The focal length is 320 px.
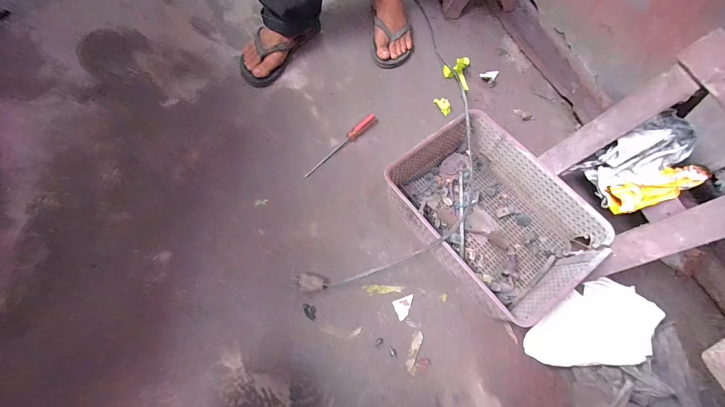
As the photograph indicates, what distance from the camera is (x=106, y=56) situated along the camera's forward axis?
2.664 feet

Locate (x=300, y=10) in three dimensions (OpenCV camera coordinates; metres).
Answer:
(-0.146, -0.451, 0.748)

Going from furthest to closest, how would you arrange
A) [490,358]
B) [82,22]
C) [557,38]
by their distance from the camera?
[82,22] → [557,38] → [490,358]

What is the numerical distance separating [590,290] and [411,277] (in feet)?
1.131

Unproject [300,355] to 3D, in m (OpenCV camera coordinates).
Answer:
(-0.105, 0.258, 0.542)

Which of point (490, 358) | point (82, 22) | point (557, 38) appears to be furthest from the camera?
point (82, 22)

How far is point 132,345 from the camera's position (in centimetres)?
54.4

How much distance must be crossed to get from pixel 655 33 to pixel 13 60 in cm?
150.0

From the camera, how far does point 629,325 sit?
1.882ft

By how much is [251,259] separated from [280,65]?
0.474 m

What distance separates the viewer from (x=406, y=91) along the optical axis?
0.811m

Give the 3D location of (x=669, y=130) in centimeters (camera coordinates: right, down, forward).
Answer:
(52.3, -12.4, 54.6)

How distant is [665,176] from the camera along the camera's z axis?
56.2 centimetres

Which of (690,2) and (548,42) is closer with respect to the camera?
(690,2)

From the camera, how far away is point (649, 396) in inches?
21.49

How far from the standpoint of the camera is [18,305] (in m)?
0.537

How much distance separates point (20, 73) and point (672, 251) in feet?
4.527

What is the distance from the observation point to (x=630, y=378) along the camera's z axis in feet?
1.782

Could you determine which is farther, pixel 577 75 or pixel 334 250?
pixel 577 75

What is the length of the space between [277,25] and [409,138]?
1.313ft

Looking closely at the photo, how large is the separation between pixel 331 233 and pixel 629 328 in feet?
1.853

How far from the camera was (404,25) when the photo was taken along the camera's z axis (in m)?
0.843
